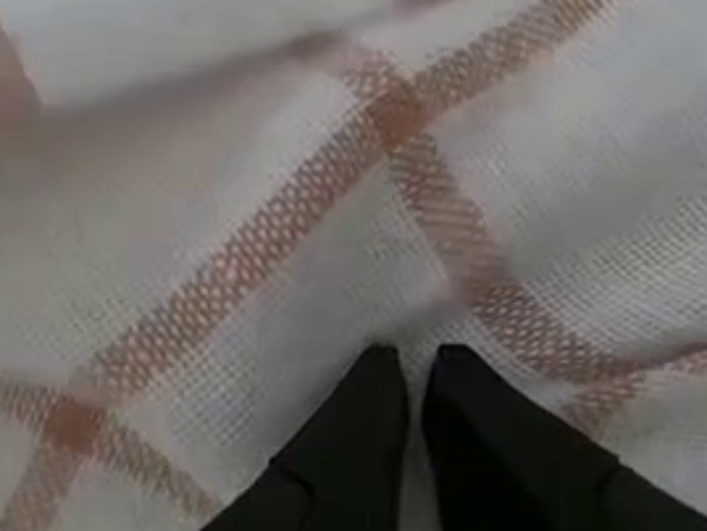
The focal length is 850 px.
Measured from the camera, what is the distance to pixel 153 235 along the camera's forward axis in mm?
103

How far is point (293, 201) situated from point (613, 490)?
49 millimetres

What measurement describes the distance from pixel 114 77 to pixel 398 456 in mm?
55

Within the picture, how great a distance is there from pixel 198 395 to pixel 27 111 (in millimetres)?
39

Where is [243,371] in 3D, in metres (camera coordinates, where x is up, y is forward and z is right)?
(-0.013, 0.103, -0.013)

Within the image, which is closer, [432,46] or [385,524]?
[385,524]

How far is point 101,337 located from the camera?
10.5 centimetres

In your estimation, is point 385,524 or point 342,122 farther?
point 342,122

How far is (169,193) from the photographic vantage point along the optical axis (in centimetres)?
10.4

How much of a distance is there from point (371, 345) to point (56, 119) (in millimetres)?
47

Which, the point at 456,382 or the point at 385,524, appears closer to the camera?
the point at 385,524

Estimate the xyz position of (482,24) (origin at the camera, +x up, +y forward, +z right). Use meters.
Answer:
(0.029, 0.102, 0.015)

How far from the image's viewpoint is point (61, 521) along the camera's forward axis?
0.358 ft

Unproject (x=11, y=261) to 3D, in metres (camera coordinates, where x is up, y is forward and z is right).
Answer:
(0.000, 0.106, -0.043)

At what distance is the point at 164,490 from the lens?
0.350 feet

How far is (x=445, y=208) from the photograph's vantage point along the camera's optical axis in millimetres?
102

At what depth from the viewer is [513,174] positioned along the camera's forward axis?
0.329 feet

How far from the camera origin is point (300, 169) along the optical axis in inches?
3.91

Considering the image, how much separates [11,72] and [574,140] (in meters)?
0.066

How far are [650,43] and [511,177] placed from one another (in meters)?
0.023

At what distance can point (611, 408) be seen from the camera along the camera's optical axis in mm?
105
